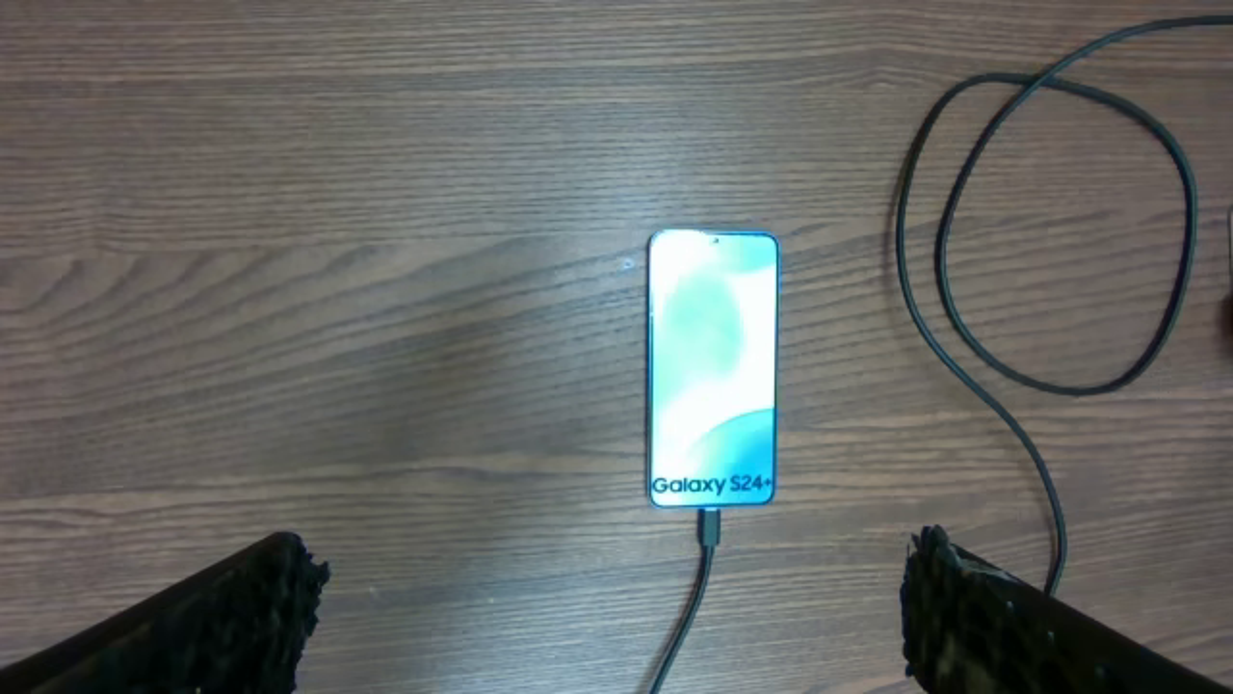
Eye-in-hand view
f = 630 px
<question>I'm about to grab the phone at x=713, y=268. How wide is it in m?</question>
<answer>Something like 0.07 m.</answer>
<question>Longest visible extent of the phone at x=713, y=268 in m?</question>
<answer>It comes to about 0.16 m.</answer>
